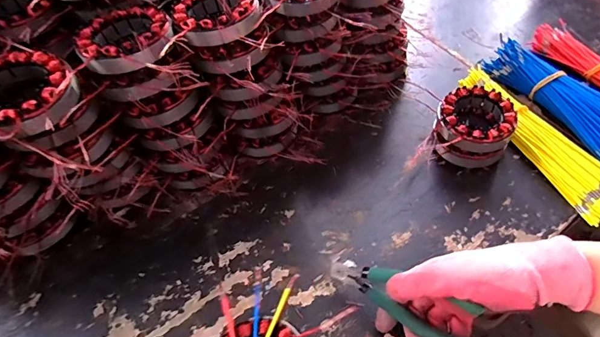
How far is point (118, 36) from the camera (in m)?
0.350
